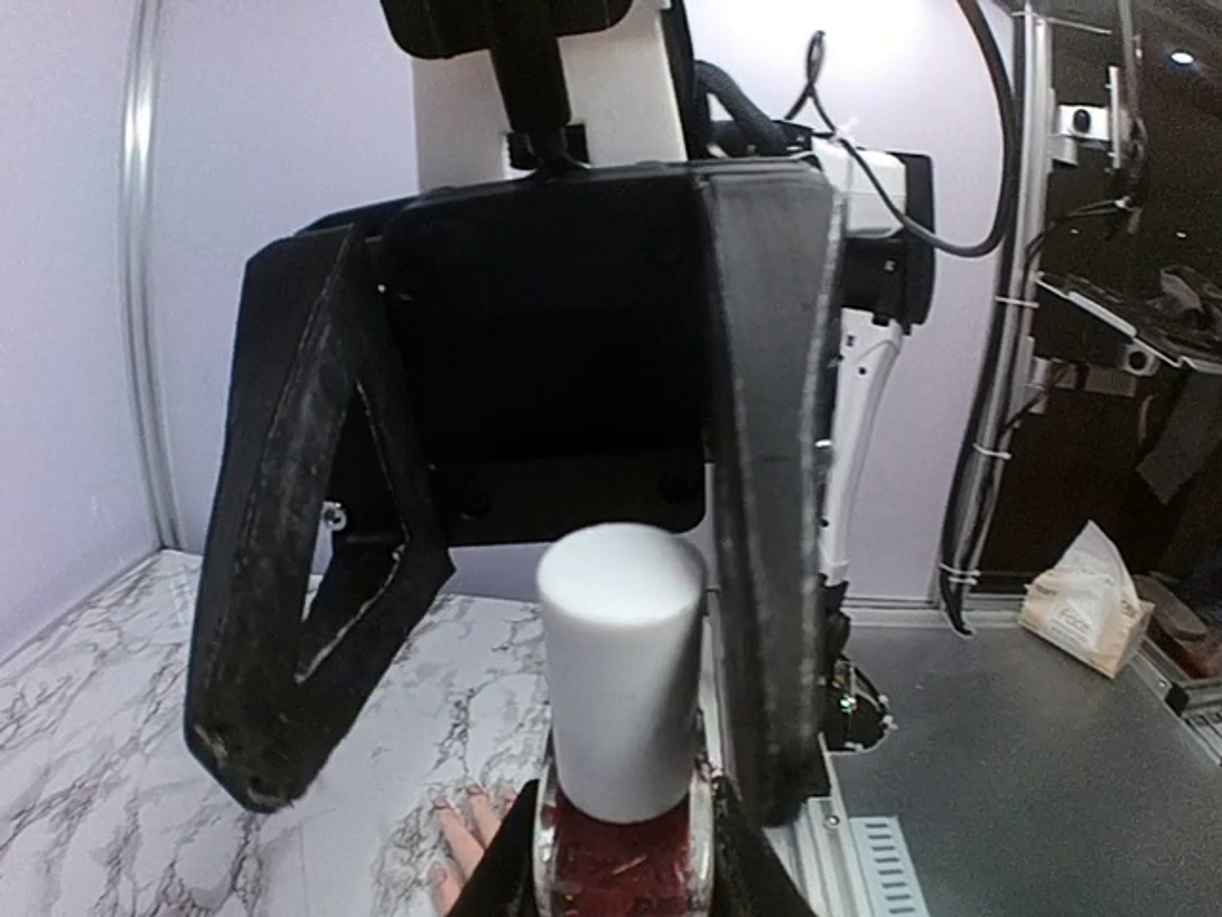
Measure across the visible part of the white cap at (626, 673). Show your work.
Physical size ≈ 1.4 cm
Opposite edges: (548, 673), (697, 673)
Size in the image = 697 − 548 = 149 px
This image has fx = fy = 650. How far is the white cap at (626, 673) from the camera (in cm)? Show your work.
Depth = focal length × physical size / size in the image = 650 × 1.4 / 149 = 6.1 cm
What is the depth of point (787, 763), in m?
0.052
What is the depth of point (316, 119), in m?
0.583
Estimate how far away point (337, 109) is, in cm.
57.9
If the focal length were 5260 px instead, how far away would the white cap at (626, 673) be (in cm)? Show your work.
Depth = focal length × physical size / size in the image = 5260 × 1.4 / 149 = 49.4 cm
